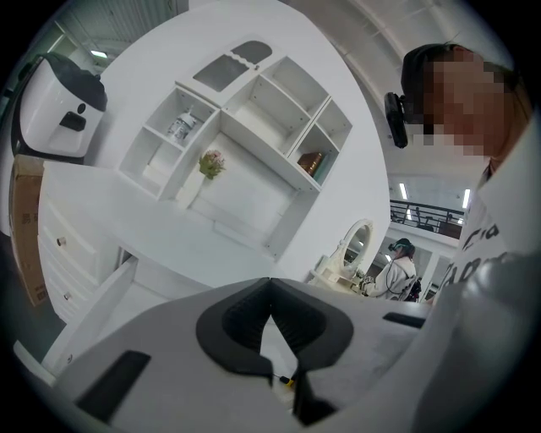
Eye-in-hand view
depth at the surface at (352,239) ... 1519 mm
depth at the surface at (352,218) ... 1332 mm
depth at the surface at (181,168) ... 524 mm
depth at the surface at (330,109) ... 756 mm
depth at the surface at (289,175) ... 805 mm
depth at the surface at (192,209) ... 723 mm
